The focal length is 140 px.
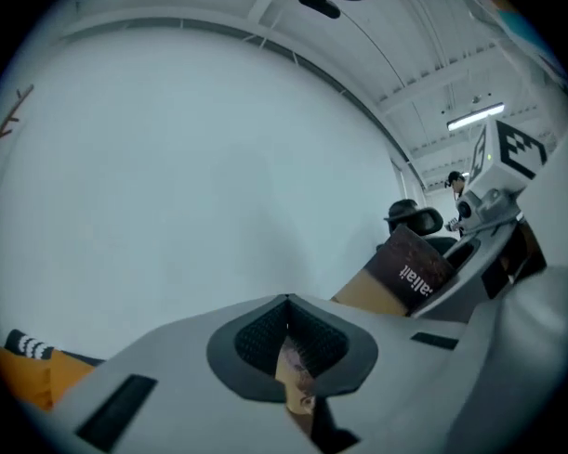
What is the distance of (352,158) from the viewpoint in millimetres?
1001

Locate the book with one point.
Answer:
(293, 371)

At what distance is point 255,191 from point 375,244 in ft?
3.12

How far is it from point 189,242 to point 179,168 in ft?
0.84

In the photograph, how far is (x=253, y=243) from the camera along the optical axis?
0.50 metres

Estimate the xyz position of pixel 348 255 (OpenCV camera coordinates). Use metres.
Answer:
(0.370, 0.168, 0.760)

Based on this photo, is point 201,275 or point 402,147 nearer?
point 201,275

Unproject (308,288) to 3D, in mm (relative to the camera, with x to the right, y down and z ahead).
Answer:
(106, 271, 585)

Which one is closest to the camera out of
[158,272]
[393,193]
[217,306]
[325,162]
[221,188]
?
[158,272]

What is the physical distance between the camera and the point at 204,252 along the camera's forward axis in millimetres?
407

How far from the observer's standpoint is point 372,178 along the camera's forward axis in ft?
3.73

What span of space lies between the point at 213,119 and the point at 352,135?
122.5 centimetres

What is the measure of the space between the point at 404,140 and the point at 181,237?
155.02 inches

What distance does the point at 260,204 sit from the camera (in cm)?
53.7

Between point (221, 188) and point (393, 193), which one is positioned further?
point (393, 193)

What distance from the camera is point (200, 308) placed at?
0.37 meters

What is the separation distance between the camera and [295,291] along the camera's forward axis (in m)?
0.55

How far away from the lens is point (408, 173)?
9.641ft
